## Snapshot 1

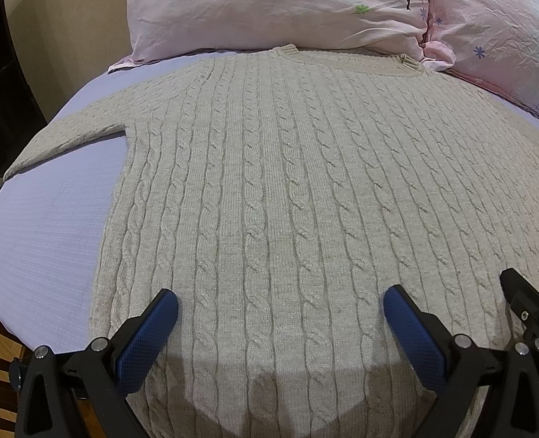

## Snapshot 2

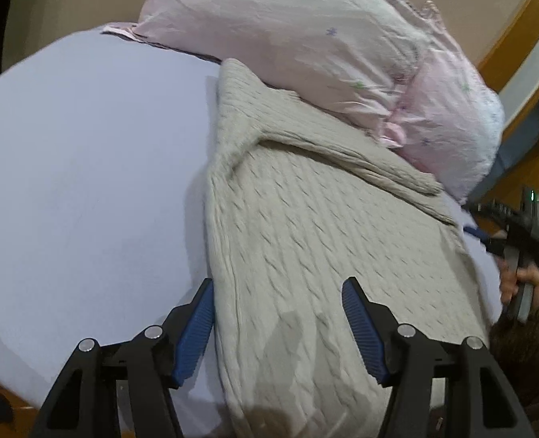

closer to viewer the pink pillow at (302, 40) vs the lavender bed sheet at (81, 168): The lavender bed sheet
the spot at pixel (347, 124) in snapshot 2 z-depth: 43.3 cm
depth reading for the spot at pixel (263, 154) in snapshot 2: 21.4 cm
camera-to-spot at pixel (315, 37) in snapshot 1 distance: 30.0 cm
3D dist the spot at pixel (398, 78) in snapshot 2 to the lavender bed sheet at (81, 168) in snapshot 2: 53.9 cm
